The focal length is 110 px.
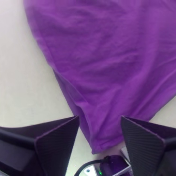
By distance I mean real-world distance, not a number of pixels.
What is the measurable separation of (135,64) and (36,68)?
0.170 metres

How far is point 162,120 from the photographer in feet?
0.694

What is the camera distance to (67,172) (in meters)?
0.183

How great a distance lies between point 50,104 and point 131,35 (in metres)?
0.189

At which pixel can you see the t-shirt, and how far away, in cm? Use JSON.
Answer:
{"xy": [107, 81], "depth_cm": 17.8}

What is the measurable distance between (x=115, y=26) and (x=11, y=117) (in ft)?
0.833

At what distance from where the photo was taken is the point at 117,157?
0.573 feet

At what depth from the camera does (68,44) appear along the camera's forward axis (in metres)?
0.174

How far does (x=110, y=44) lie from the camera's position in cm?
17.8

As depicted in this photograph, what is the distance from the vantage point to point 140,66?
18.0 cm

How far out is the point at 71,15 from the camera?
6.66 inches

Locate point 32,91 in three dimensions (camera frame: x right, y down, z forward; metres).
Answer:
(-0.096, 0.006, 0.177)

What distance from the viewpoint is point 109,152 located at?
0.194 metres

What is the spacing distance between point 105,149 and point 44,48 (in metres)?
0.209

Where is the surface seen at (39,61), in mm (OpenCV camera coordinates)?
(-85, -46, 178)
